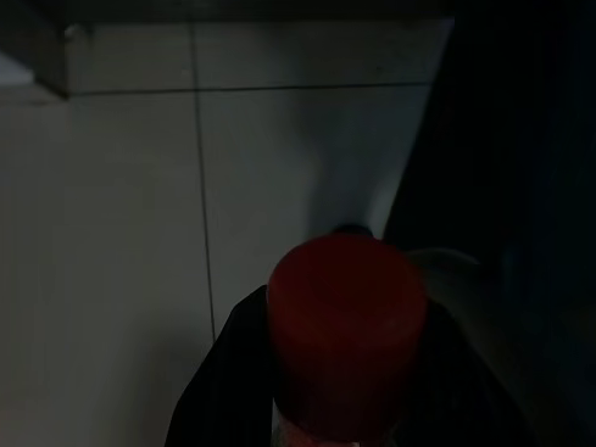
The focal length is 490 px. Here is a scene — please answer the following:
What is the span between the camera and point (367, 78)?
64.7cm

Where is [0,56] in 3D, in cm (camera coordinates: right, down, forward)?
(-27.6, -15.5, 45.5)

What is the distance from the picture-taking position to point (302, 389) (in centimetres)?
7.4

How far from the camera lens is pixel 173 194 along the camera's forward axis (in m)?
0.640

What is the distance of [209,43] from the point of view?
2.047 feet

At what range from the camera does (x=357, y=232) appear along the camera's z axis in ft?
2.133

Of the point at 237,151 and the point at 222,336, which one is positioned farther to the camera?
the point at 237,151

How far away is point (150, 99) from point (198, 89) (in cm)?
6.1

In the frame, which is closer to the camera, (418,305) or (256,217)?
(418,305)

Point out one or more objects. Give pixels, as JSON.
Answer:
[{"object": "floor tiles", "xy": [92, 257]}]

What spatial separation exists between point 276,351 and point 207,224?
0.583m

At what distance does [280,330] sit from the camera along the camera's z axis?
0.235ft

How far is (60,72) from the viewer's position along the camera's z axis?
602mm

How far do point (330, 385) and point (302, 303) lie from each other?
0.042 feet

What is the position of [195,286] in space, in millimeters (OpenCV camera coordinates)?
(-137, 85, 650)

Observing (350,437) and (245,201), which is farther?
(245,201)

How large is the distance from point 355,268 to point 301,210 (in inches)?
22.76

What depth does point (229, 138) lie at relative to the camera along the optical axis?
25.19 inches
